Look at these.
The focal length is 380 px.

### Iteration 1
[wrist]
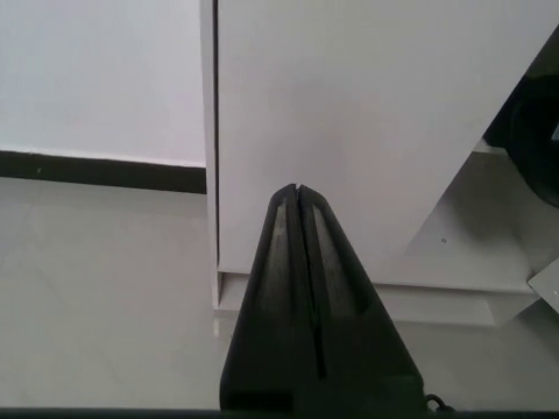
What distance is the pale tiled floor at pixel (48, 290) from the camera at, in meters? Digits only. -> 0.669
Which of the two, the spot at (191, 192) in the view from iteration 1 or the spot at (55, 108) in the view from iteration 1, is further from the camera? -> spot at (191, 192) in the view from iteration 1

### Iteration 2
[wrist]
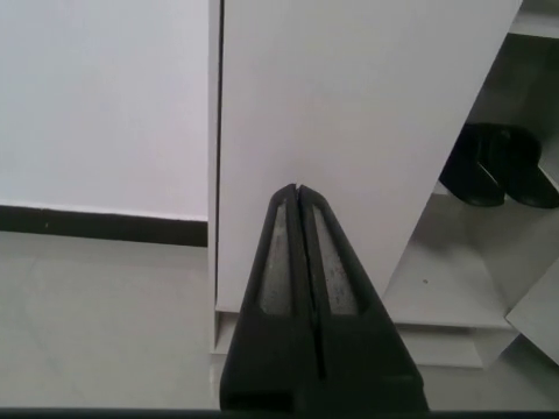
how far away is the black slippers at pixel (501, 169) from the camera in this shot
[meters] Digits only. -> 0.604
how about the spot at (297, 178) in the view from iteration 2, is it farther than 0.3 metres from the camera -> yes
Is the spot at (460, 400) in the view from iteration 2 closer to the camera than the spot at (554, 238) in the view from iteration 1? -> no
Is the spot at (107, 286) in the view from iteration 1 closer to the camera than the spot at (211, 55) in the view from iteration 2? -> no
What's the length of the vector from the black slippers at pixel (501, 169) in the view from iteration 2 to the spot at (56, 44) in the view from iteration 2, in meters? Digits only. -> 0.745
